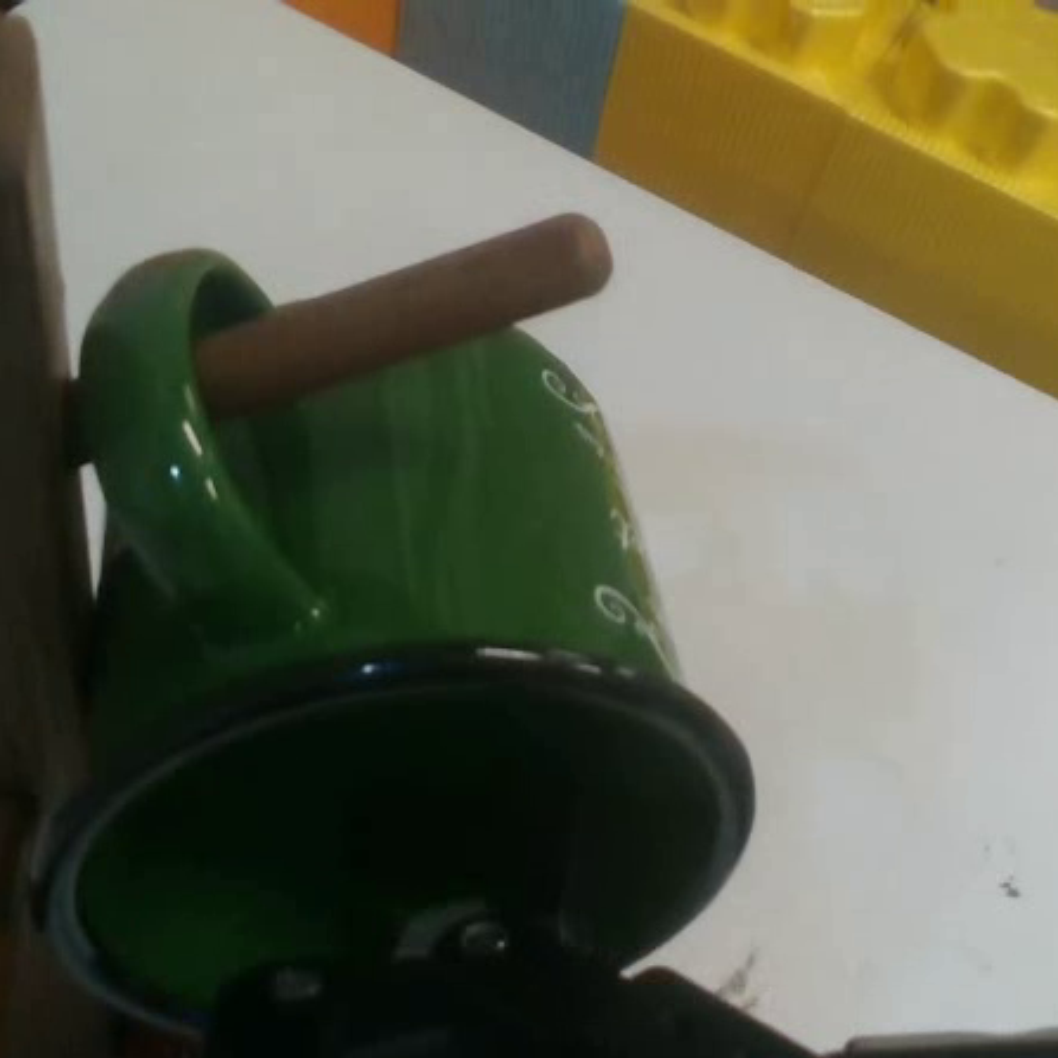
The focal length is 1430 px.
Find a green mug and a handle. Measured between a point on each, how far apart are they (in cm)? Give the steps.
Green mug: at (417, 545), depth ≈ 17.2 cm
Handle: at (176, 502), depth ≈ 15.2 cm
Gap across the image ≈ 2.3 cm
Depth gap = 17.2 - 15.2 = 2.0 cm
Total distance = √(gap across the image² + depth gap²) = √(2.3² + 2.0²) = 3.0 cm
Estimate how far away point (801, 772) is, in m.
0.472
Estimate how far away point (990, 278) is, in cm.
88.8
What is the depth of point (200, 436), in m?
0.152
